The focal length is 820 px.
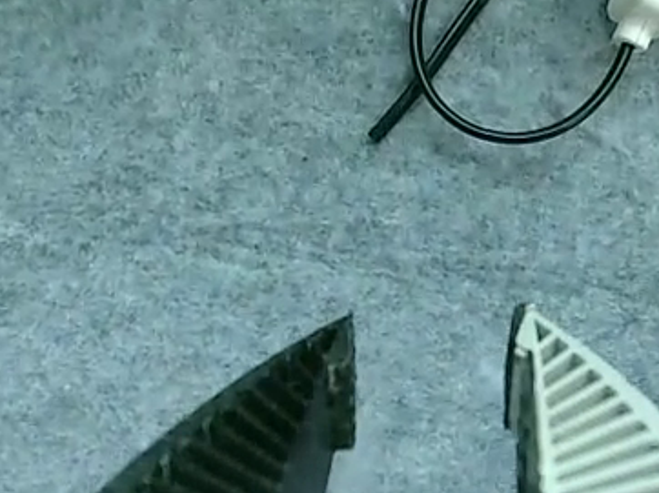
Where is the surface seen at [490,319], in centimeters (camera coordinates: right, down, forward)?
(4.9, 2.2, 24.6)

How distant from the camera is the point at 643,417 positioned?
0.103 m

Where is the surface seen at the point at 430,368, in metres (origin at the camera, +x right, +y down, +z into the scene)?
(0.031, 0.037, 0.247)

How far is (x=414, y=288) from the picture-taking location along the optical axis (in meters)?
0.246

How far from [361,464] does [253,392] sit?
0.478 feet

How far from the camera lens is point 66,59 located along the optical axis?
0.244 meters

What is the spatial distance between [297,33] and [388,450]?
12.7cm

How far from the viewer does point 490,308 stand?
24.6cm

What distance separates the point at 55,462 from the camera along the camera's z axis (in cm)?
25.3

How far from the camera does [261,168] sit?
24.4cm

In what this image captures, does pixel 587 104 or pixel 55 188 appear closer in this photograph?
pixel 587 104

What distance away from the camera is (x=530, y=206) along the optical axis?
24.3 centimetres

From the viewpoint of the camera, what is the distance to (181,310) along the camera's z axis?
248 millimetres

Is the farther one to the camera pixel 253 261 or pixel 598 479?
pixel 253 261

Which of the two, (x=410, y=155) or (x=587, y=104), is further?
(x=410, y=155)

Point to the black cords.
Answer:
[519, 135]

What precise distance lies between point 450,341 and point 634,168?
0.076 meters

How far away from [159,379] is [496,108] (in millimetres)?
128
